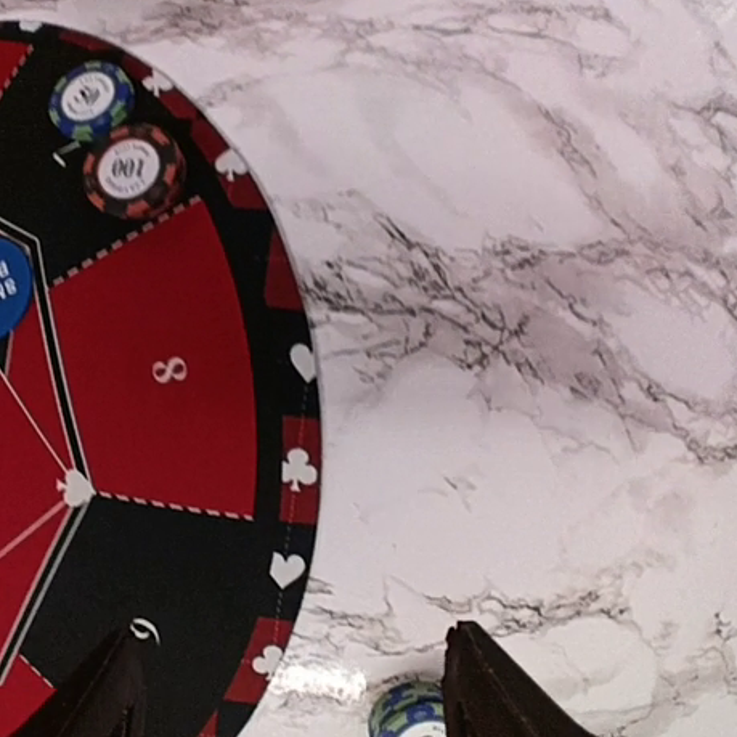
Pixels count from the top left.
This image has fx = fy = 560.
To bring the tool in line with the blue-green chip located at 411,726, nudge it right.
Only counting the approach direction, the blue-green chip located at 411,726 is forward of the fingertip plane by 4cm.
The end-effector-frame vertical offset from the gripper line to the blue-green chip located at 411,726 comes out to 12cm down.
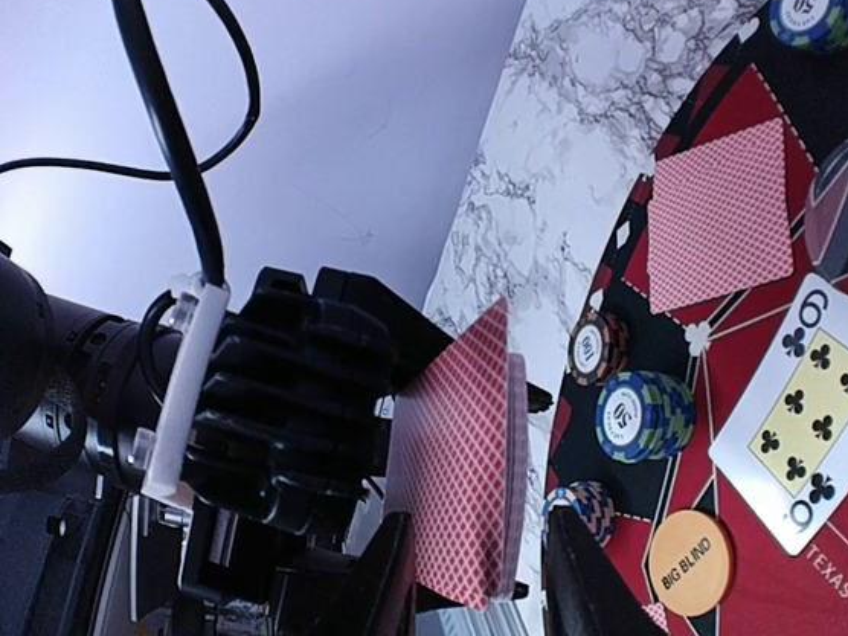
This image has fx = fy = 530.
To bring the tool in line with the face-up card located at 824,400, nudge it right.
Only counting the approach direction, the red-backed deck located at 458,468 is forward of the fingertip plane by 2cm.
